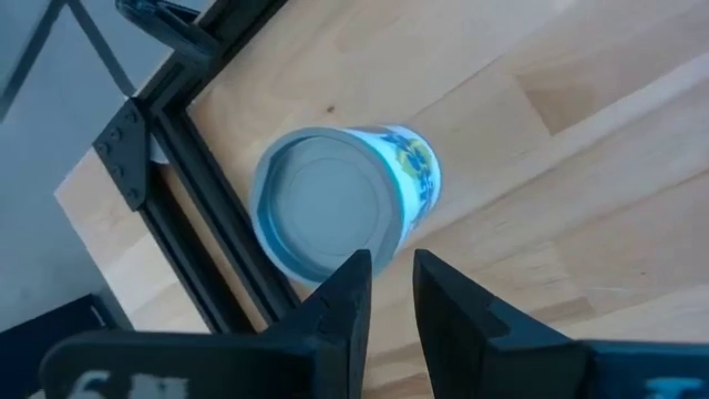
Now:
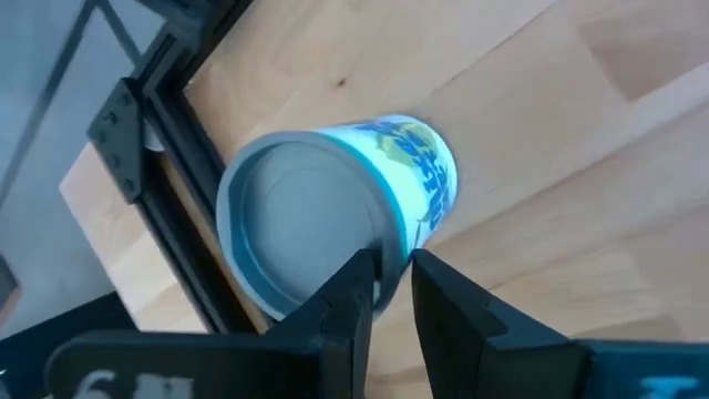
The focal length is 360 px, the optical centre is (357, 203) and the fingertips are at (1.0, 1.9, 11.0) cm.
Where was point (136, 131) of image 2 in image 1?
[143, 145]
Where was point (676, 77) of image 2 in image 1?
[584, 117]
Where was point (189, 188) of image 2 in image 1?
[192, 196]
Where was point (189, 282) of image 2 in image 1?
[190, 281]
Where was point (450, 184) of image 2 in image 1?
[433, 197]
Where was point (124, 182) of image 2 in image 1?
[129, 190]
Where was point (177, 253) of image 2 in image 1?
[178, 254]
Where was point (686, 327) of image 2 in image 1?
[599, 307]
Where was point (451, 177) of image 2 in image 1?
[435, 192]
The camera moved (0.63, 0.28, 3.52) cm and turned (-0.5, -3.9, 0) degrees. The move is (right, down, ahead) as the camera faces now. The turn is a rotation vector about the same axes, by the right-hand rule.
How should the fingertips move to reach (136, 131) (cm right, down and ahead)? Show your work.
Match in image 1: (143, 145)
Lens distortion: small
Without the rotation = (143, 145) rotated by (0.5, 3.9, 0) degrees = (175, 144)
Parallax in x = 175 - 136 = 39 px
Pixels from centre = 175 - 357 = -182 px
Depth = (focal length * move right - pixels from centre * move ahead) / parallax = (360 * 0.63 - (-182) * 3.52) / 39 = (226.8 - (-640.64)) / 39 = 867.44 / 39 = 22.2 cm
Right of the camera: about -13.8 cm
Down from the camera: about -4.5 cm
Offset = (right, down, depth) - fingertips = (-13.8, -4.5, 22.2) - (1.0, 1.9, 11.0) = (-14.8, -6.4, 11.2) cm
Between the fingers? no
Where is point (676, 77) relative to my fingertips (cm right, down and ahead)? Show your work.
Match in image 1: (584, 117)
Lens distortion: small
Without the rotation = (584, 117) rotated by (0.5, 3.9, 0) degrees = (620, 110)
Parallax in x = 620 - 676 = -56 px
Pixels from centre = 620 - 357 = 263 px
Depth = (focal length * move right - pixels from centre * move ahead) / parallax = (360 * 0.63 - 263 * 3.52) / (-56) = (226.8 - 925.76) / (-56) = -698.96 / (-56) = 12.5 cm
Right of the camera = (x - centre x) * depth / focal length = (676 - 357) * 12.5 / 360 = 11.1 cm
Down from the camera = (y - centre y) * depth / focal length = (77 - 203) * 12.5 / 360 = -4.4 cm
Offset = (right, down, depth) - fingertips = (11.1, -4.4, 12.5) - (1.0, 1.9, 11.0) = (10.1, -6.3, 1.5) cm
Between the fingers? no
